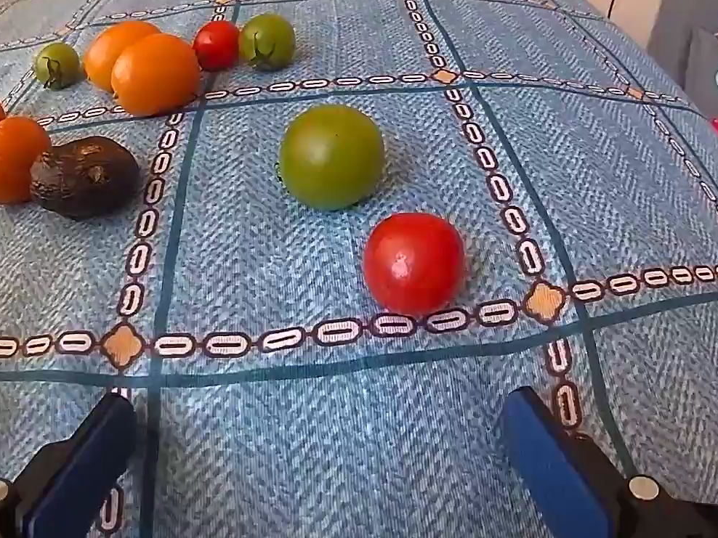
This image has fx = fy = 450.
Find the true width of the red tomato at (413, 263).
about 2.8 cm
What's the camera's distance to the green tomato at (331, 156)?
about 13.0 cm
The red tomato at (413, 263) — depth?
about 11.1 cm
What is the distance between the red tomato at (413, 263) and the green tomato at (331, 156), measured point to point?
about 4.2 cm
